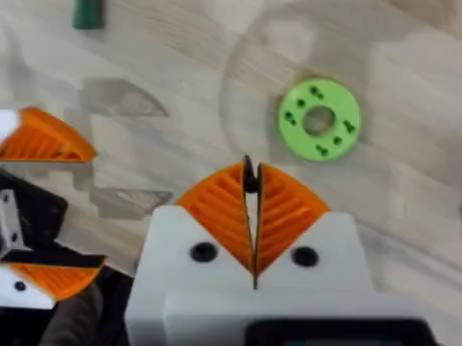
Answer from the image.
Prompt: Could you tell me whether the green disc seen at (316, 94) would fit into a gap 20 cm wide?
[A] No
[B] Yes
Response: B

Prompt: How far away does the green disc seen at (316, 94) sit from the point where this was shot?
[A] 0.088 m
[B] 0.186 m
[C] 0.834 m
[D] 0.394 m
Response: D

